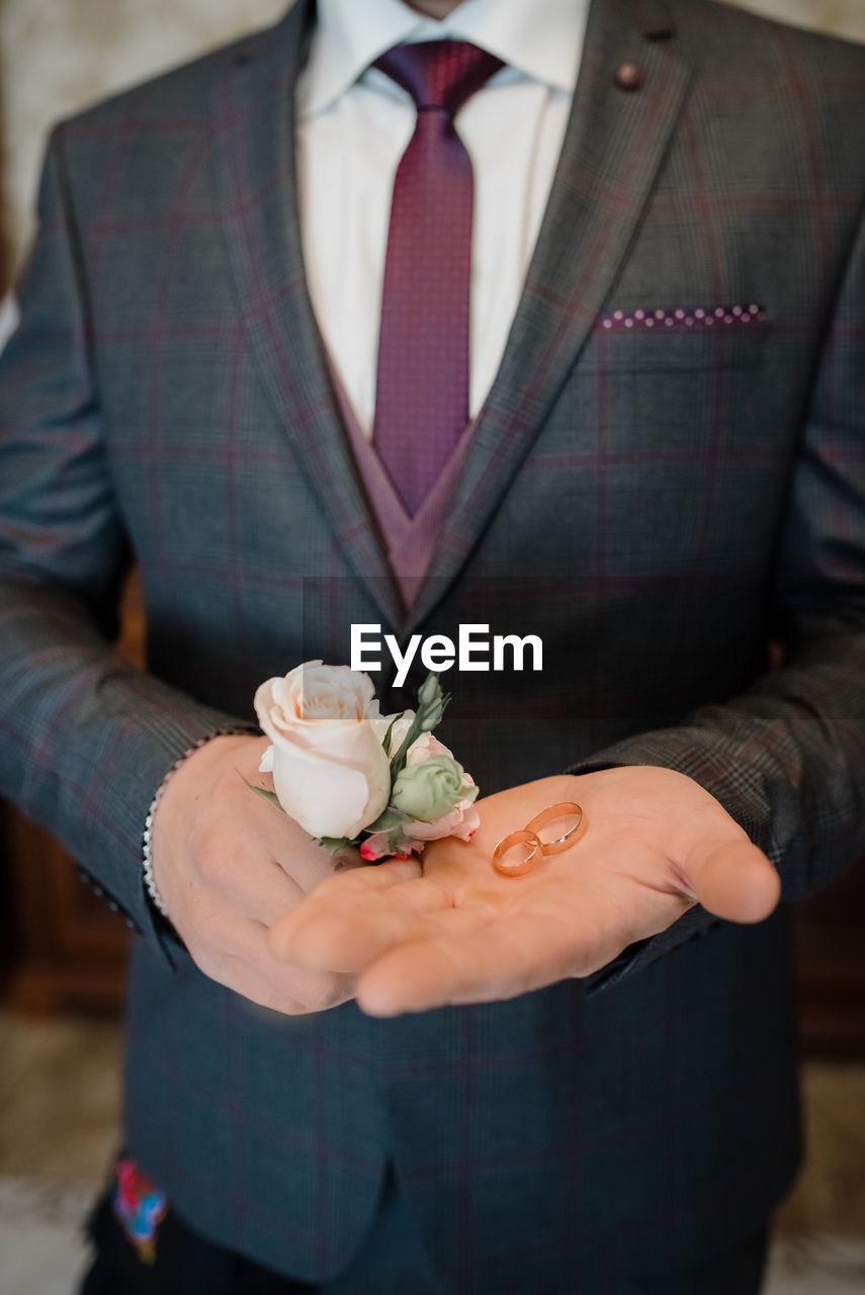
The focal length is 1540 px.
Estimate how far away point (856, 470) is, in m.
0.809
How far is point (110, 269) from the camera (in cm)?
86.7
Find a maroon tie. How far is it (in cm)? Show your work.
Position in the image: (428, 269)
Edge pixels: (412, 514), (443, 40)
Size in the image = sqrt((443 - 412)**2 + (514 - 40)**2) = 475 px
True size ~ 24.6 cm
Depth = focal length * true size / size in the image = 1540 * 24.6 / 475 = 79.8 cm
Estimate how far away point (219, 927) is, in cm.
63.9
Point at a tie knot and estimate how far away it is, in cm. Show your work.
Position in the image: (439, 72)
Edge pixels: (373, 65), (498, 70)
Size in the image = sqrt((498 - 373)**2 + (70 - 65)**2) = 125 px
True size ~ 6.5 cm
Depth = focal length * true size / size in the image = 1540 * 6.5 / 125 = 80.1 cm
